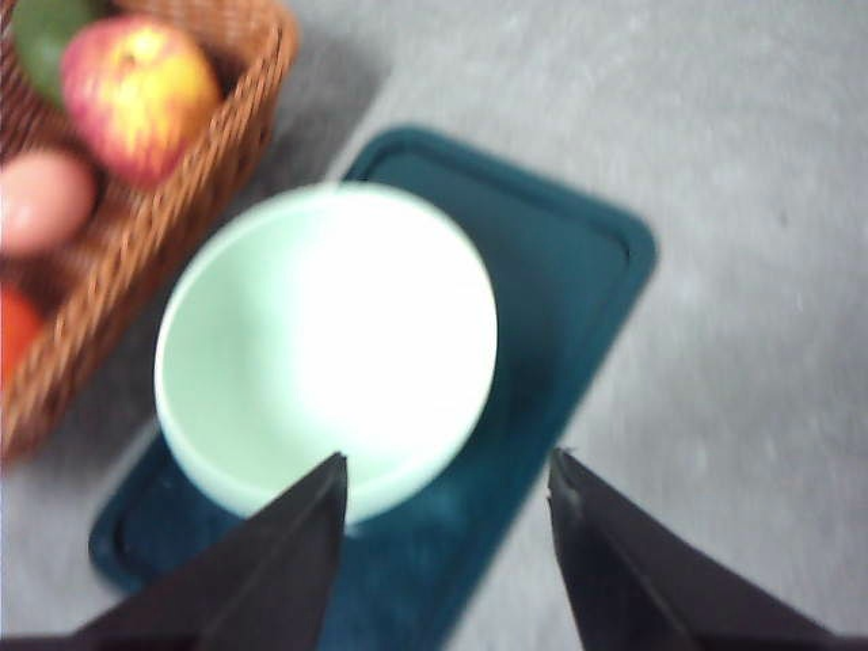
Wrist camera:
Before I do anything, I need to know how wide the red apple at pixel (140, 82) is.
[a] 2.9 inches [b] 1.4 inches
[a] 2.9 inches
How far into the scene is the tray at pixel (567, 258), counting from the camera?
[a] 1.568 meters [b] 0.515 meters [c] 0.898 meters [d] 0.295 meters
[d] 0.295 meters
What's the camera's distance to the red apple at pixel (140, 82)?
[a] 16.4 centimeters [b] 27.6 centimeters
[b] 27.6 centimeters
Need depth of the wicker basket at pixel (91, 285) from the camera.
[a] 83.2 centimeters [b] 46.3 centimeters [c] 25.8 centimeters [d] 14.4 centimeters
[c] 25.8 centimeters
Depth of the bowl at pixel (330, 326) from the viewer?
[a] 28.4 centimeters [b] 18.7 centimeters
[a] 28.4 centimeters
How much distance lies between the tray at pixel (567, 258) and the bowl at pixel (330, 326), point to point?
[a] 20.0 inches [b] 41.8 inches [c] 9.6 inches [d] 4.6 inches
[d] 4.6 inches
